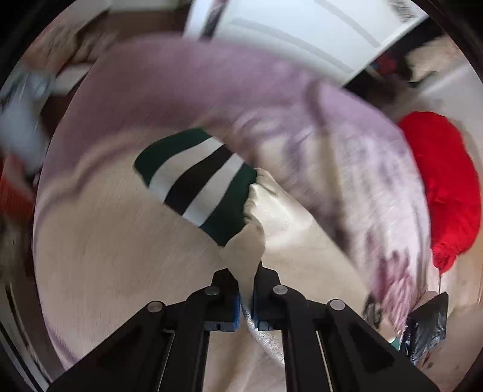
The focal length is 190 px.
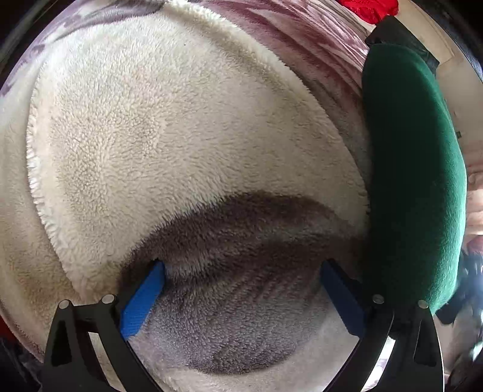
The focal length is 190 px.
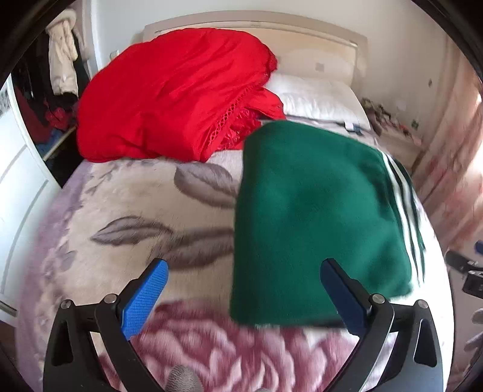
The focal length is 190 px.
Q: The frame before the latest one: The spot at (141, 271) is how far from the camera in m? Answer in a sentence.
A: Its depth is about 0.083 meters.
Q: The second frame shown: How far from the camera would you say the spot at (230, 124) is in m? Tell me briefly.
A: Around 0.098 meters.
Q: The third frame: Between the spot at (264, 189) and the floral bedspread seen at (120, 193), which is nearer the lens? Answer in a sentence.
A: The nearer one is the spot at (264, 189).
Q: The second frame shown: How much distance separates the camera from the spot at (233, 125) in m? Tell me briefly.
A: Maybe 0.099 meters.
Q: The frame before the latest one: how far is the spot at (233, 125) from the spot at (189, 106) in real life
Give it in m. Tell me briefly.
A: About 0.028 meters apart.
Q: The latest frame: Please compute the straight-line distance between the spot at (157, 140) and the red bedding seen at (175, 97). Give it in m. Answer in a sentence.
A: I'd say 0.134 meters.
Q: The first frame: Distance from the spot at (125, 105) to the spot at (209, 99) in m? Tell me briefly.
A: About 0.112 meters, straight-line.
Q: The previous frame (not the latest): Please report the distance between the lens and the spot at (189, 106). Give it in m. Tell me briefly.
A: Looks like 0.093 meters.
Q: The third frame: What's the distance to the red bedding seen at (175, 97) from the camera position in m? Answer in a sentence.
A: It's about 0.434 meters away.
